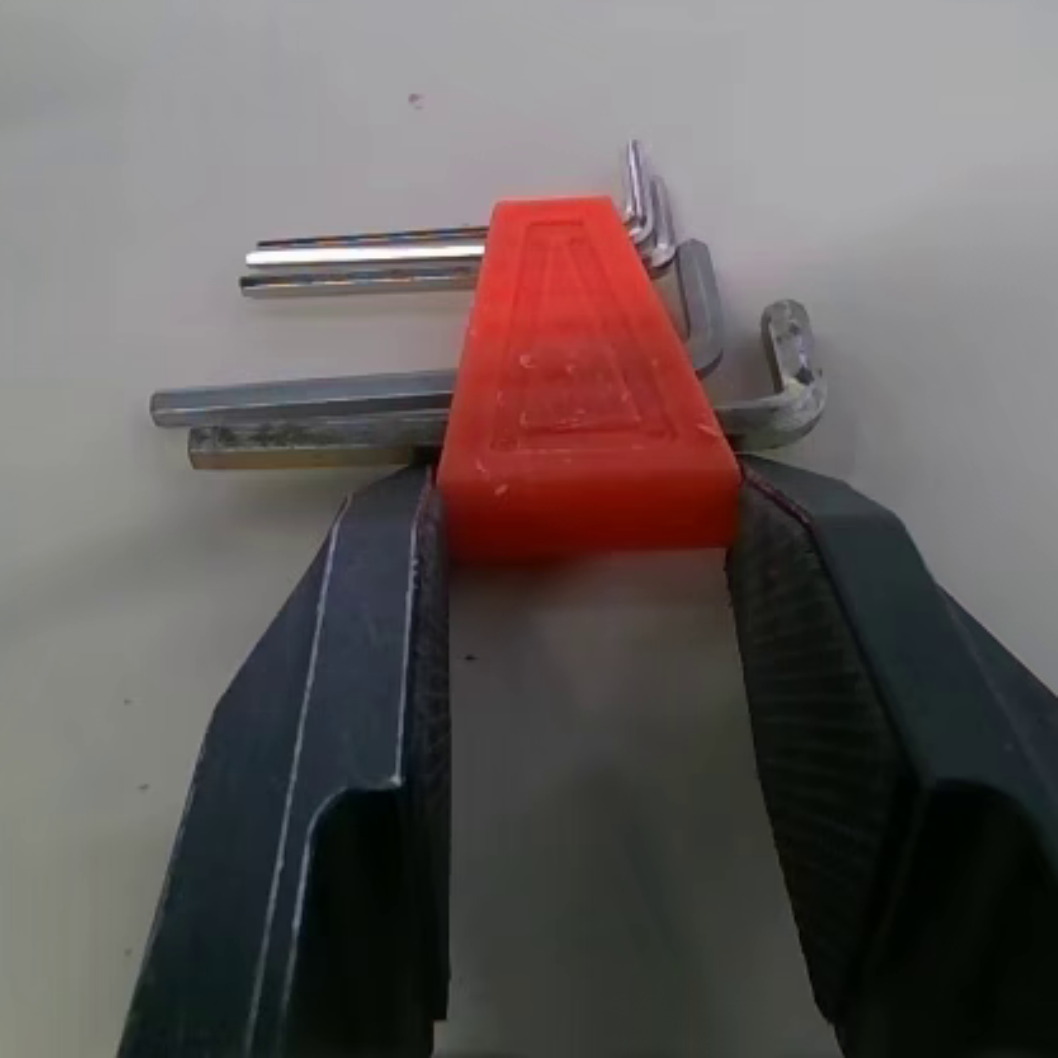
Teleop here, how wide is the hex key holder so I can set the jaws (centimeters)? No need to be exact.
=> 2 cm
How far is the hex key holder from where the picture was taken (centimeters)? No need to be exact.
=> 10 cm
